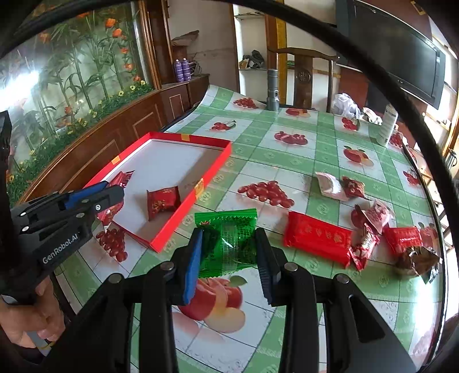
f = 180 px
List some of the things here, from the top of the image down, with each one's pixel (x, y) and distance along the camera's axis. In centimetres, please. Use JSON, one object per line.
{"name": "wooden chair", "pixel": [303, 57], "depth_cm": 78.1}
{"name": "purple spray can", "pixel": [178, 65], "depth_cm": 119.9}
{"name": "purple spray can", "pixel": [186, 71], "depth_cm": 126.2}
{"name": "gray thermos flask", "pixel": [272, 99], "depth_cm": 53.3}
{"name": "white plastic bag", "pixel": [342, 104], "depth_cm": 109.7}
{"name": "red shallow box", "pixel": [158, 160], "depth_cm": 38.1}
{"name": "pink candy packet", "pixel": [330, 186], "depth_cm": 25.9}

